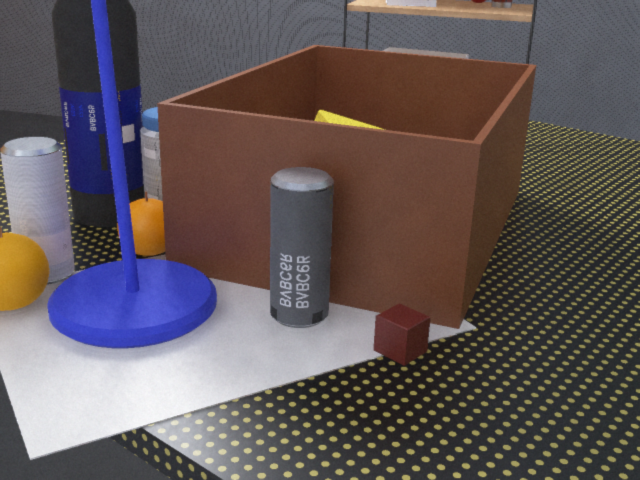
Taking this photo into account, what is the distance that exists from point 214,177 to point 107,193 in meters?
0.20

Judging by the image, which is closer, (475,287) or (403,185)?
(403,185)

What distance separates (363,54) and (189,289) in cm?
47.6

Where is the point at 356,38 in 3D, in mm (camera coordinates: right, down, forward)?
(182, -1003, 3770)

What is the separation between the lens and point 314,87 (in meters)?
1.05

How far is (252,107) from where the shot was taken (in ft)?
2.88

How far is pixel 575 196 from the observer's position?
3.330 feet

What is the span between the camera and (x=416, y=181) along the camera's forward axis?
638 mm

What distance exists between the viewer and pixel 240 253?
729mm

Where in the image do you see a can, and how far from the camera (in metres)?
[300,246], 0.632 metres

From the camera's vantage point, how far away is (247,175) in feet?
2.28

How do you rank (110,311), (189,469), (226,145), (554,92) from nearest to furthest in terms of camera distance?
1. (189,469)
2. (110,311)
3. (226,145)
4. (554,92)

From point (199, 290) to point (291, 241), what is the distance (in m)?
0.11

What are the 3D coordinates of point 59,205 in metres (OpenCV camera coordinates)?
(-0.244, -0.032, 0.708)

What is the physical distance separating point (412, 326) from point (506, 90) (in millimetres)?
476

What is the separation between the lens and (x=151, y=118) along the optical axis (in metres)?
0.82

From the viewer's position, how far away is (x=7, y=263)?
64.6 centimetres

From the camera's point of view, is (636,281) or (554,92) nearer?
(636,281)
